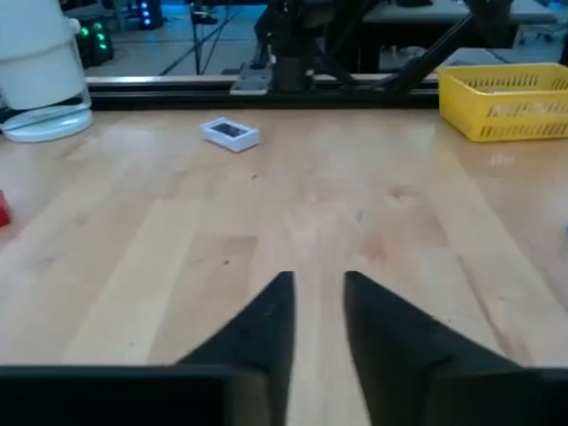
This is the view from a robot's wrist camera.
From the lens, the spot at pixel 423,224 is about 11.6 inches away.
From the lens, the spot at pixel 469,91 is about 15.5 inches away.
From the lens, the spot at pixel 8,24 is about 15.1 inches away.
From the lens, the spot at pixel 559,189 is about 13.1 inches away.
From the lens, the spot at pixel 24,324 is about 8.6 inches away.
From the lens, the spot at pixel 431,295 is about 9.2 inches away.
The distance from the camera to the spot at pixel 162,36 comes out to 170.9 inches.
